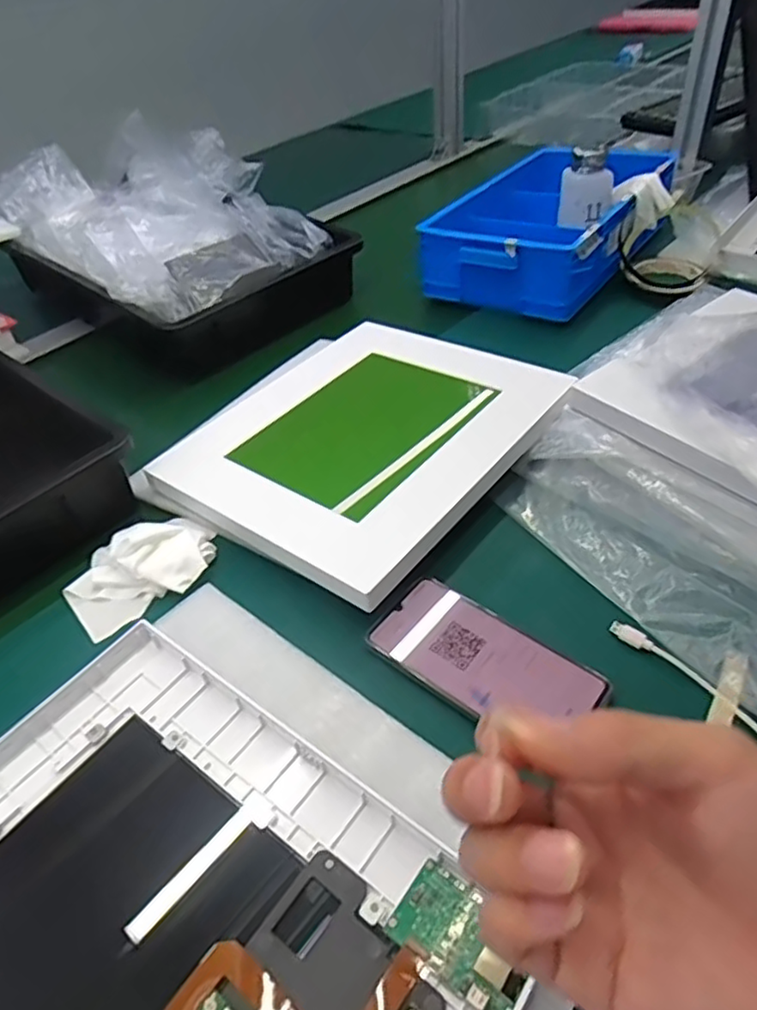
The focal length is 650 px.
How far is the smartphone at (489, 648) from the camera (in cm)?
42.8
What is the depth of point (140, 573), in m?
0.481
